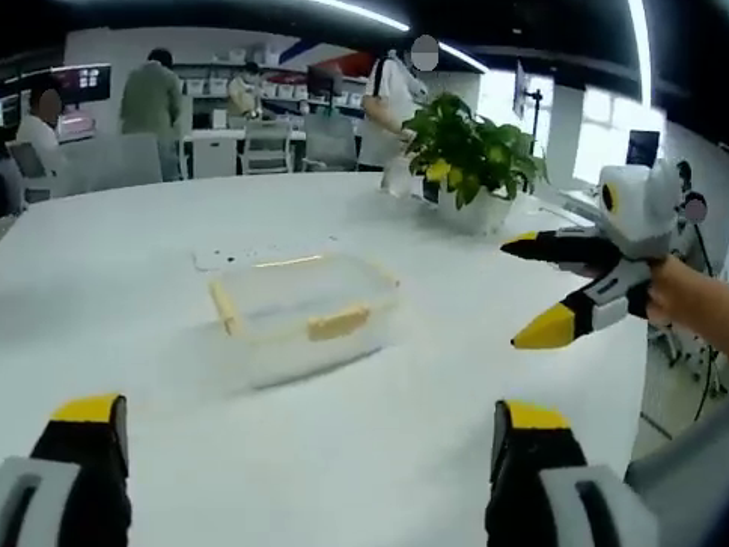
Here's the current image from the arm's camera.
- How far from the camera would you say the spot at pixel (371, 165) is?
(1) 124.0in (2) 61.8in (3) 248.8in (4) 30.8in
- (2) 61.8in
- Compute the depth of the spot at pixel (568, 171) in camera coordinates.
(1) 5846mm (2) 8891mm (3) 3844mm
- (3) 3844mm
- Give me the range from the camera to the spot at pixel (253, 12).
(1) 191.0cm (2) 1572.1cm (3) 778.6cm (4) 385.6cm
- (4) 385.6cm
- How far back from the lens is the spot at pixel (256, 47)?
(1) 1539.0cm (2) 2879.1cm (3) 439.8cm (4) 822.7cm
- (3) 439.8cm
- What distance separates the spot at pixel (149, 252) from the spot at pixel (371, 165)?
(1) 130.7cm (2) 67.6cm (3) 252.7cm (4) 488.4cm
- (1) 130.7cm
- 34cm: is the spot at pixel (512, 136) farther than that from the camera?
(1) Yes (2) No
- (1) Yes
